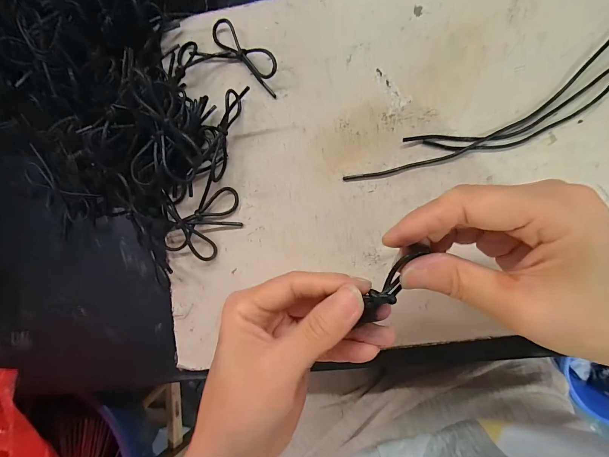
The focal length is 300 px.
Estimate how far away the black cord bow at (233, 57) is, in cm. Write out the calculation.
Endpoints: (181, 46), (276, 71)
Physical span: about 8.0 cm
Span in pixels = sqrt((276 - 181)^2 + (71 - 46)^2) = 98 px
Depth = focal length * physical span / span in pixels = 300 * 8.0 / 98 = 24.5 cm
